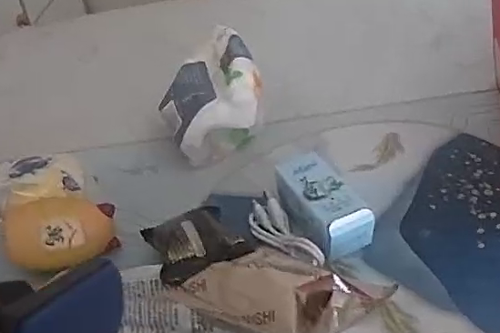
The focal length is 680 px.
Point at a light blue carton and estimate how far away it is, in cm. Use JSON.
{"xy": [325, 198], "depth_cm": 41.0}
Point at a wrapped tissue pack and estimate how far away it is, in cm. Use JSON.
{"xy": [215, 95], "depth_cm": 48.5}
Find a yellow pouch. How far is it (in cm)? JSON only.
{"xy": [56, 230], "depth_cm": 39.7}
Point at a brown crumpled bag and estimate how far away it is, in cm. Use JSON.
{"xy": [269, 299], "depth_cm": 32.2}
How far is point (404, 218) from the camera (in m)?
0.43
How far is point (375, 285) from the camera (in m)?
0.39
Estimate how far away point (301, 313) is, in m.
0.32
